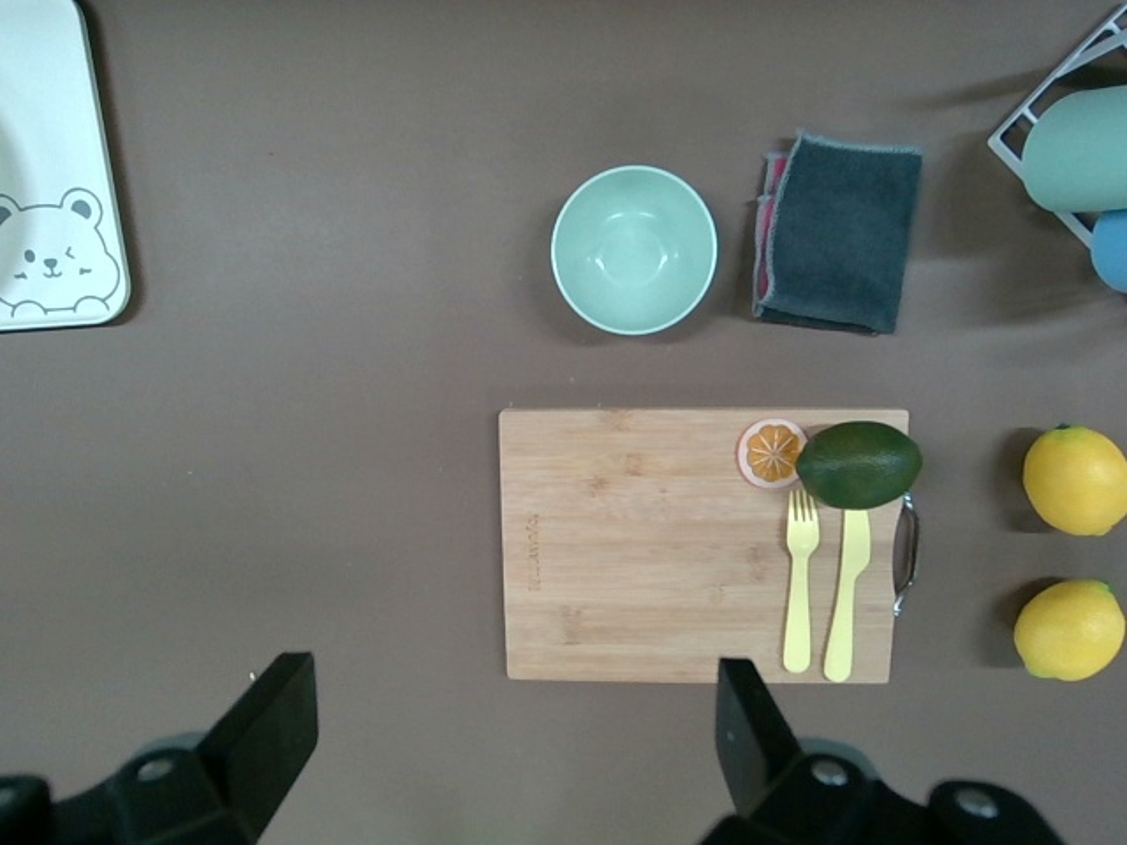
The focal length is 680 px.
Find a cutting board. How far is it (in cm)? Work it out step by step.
Location: (647, 564)
Edge pixels: (703, 409), (703, 682)
Apparent span = 682 - 409 = 273 px
Real span: about 23.8 cm
Distance = focal length * real span / apparent span = 680 * 23.8 / 273 = 59.3 cm
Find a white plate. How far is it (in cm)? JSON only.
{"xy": [64, 273], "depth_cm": 57.4}
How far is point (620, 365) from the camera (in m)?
0.563
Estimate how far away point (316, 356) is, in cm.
57.8
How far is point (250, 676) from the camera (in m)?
0.629
